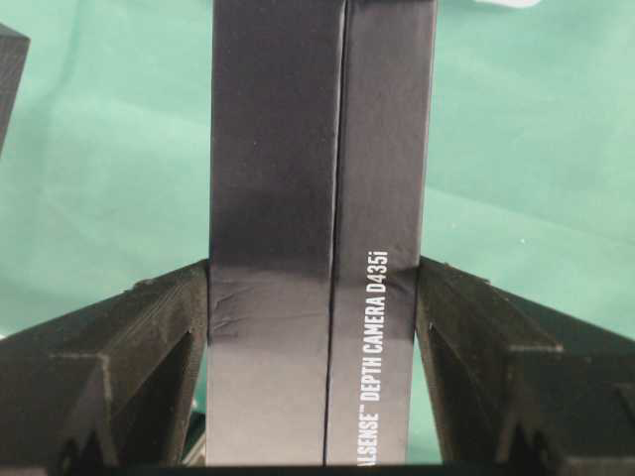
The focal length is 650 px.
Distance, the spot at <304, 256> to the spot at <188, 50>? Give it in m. About 0.376 m
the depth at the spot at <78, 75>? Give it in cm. About 49.4 cm
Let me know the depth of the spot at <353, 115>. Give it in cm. About 14.1 cm
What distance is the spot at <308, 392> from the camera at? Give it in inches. About 6.0 in
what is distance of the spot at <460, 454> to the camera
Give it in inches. About 4.9 in
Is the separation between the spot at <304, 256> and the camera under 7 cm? No
